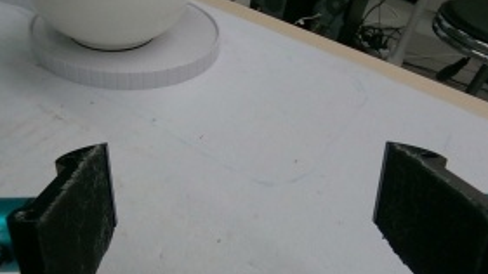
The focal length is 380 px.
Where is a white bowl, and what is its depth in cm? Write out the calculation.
Position in the image: (112, 13)
Endpoints: (39, 14), (181, 14)
Size in pixels = 181 − 39 = 142 px
True size ≈ 10.7 cm
Depth = focal length × true size / size in pixels = 380 × 10.7 / 142 = 28.6 cm
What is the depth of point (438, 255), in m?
0.087
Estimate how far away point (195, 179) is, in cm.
23.6
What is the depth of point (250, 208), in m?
0.224
